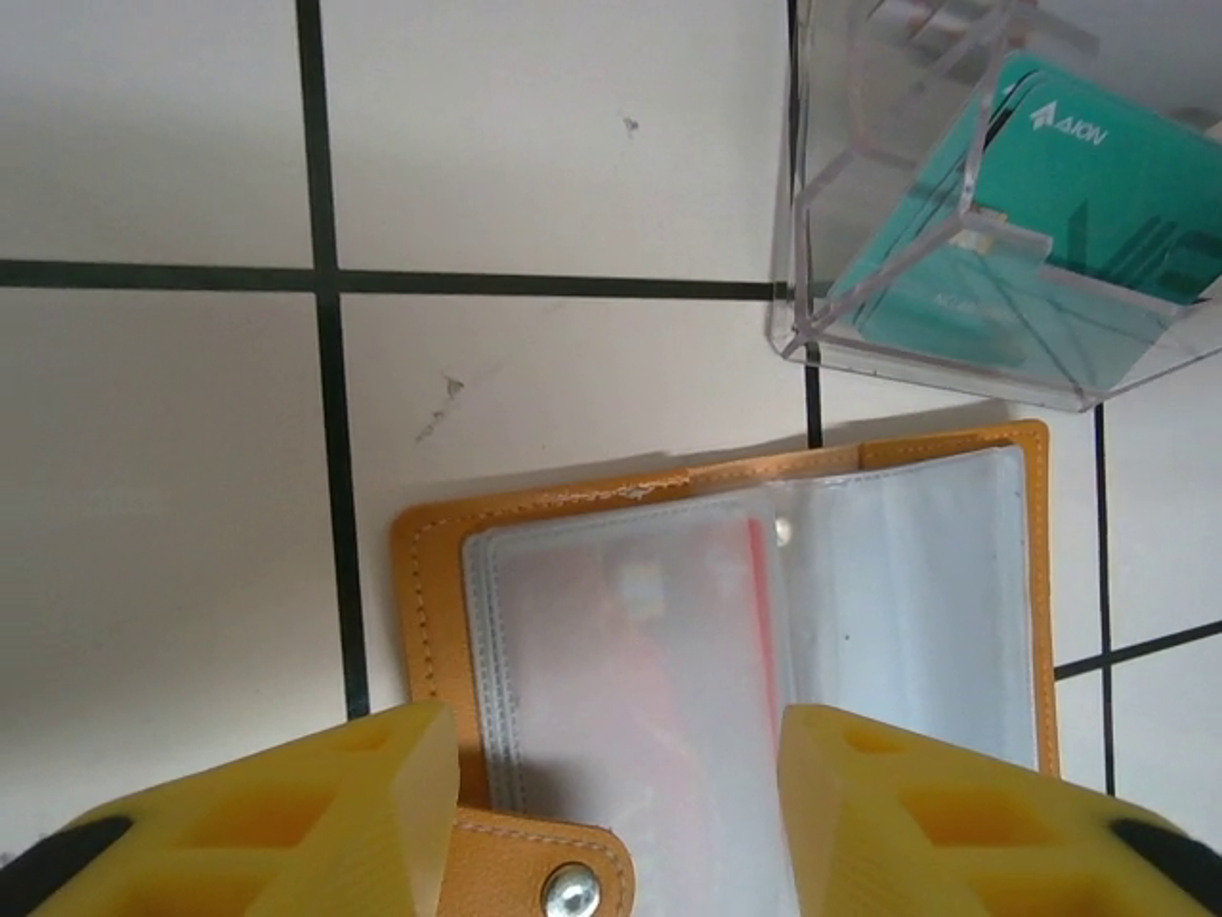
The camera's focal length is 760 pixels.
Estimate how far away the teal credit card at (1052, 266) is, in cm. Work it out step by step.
Actual size ~ 5.9 cm
Endpoints: (990, 368), (1148, 111)
Size in pixels = sqrt((1148 - 990)**2 + (368 - 111)**2) = 302 px
Depth = focal length * actual size / size in pixels = 760 * 5.9 / 302 = 14.8 cm
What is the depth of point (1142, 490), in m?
0.217
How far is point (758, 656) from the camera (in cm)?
15.2
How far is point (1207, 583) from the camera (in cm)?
23.0
